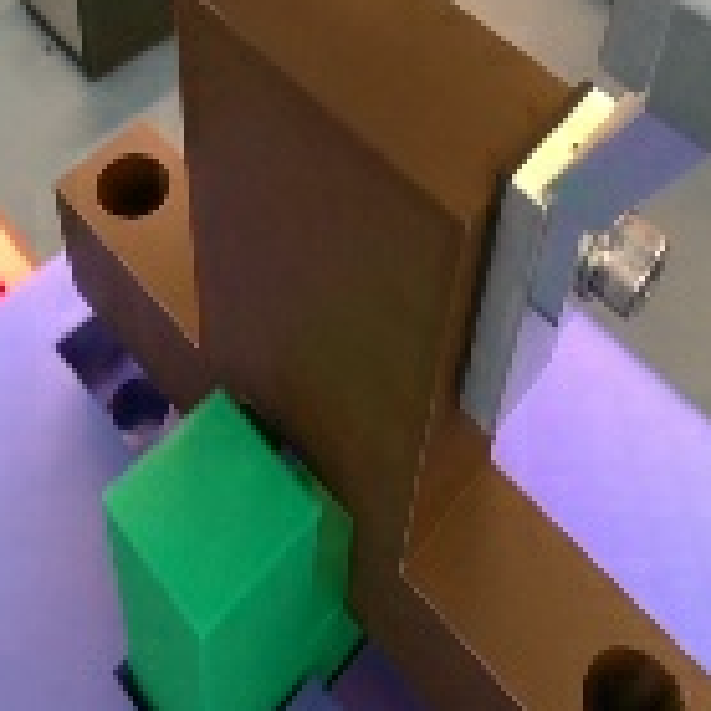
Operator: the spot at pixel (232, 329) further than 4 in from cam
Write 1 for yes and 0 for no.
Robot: 1
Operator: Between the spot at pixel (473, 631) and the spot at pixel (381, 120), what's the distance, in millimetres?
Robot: I get 82 mm.
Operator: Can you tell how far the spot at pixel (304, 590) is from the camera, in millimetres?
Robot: Somewhere near 166 mm.
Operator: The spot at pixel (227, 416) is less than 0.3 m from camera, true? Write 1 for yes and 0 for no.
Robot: 1
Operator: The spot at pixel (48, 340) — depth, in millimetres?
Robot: Depth: 235 mm.
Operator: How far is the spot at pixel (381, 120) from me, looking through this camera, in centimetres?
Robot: Close to 12.1 cm.
